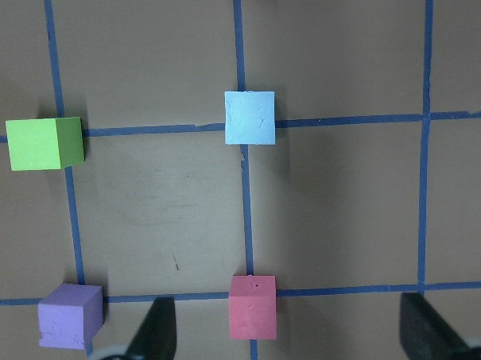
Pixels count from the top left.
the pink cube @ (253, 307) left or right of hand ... Left
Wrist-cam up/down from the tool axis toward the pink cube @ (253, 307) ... Down
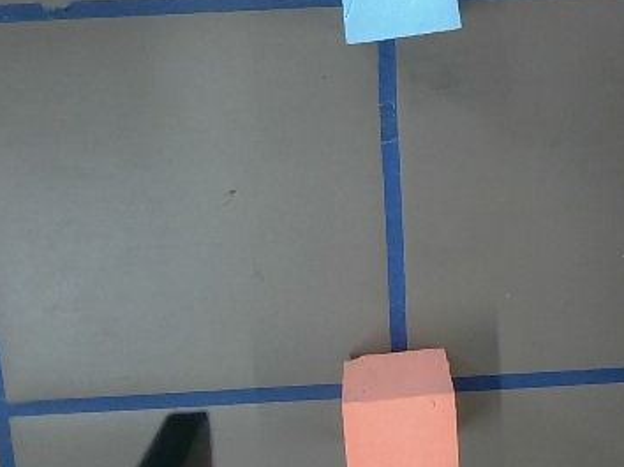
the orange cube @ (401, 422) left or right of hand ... Left
